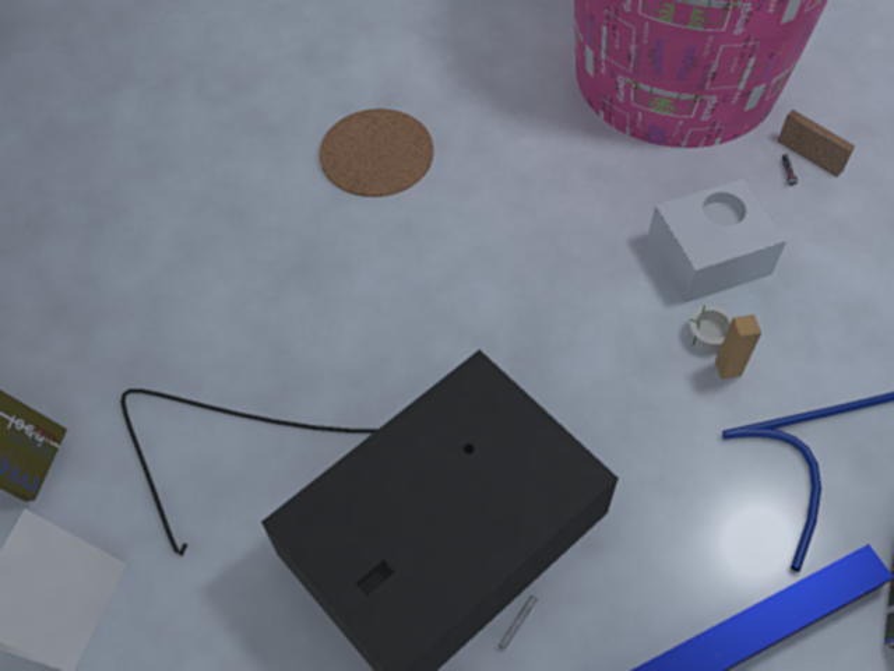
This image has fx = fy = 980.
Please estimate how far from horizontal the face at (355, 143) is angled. 0°
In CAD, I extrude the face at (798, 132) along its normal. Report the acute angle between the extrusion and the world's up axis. 89°
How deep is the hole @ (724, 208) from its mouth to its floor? 12 millimetres
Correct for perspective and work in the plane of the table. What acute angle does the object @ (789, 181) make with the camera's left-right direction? 89°
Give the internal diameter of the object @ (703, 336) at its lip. 25 millimetres
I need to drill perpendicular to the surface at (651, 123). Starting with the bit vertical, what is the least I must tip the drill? 84°
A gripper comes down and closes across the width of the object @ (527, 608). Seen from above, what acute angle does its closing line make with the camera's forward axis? 55°
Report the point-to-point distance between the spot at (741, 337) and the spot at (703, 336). 52 millimetres
